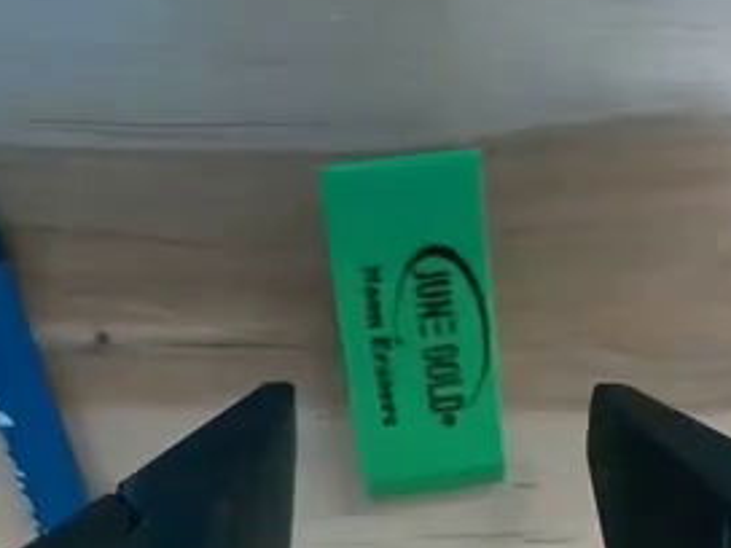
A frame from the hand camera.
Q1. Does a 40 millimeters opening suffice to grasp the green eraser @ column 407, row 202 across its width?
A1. Yep

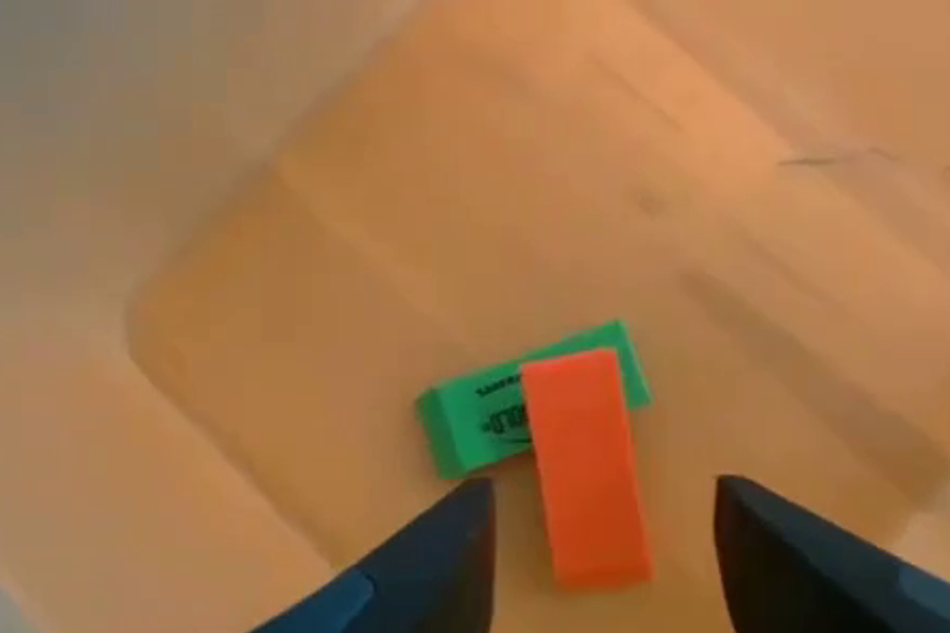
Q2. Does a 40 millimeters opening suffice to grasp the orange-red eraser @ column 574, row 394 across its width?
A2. Yep

